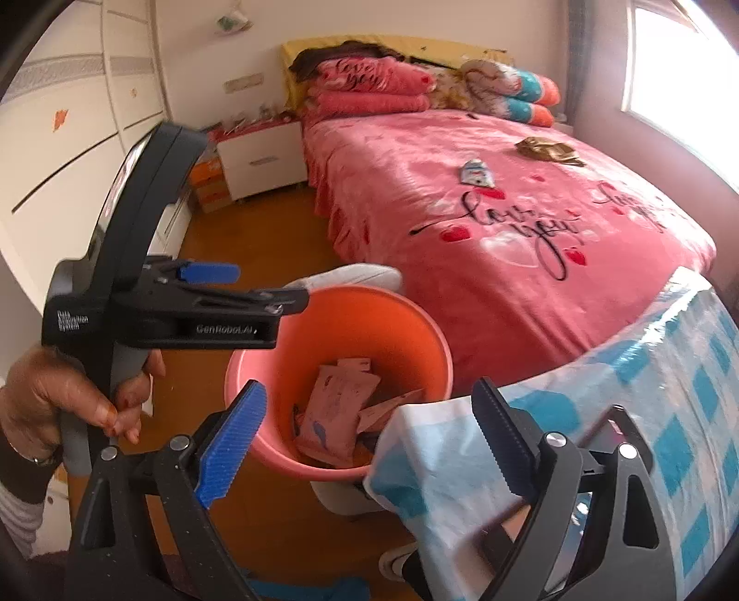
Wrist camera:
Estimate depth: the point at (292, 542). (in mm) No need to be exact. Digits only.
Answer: 499
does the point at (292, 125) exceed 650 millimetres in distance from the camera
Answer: yes
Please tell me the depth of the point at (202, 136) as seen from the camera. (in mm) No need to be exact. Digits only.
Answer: 96
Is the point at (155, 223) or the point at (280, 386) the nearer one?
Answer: point at (155, 223)
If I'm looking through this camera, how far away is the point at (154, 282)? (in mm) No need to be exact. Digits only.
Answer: 108
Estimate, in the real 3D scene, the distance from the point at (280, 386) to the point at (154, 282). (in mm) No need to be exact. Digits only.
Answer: 280
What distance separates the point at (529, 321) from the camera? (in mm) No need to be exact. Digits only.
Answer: 312
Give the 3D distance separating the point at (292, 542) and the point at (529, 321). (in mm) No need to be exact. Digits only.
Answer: 709
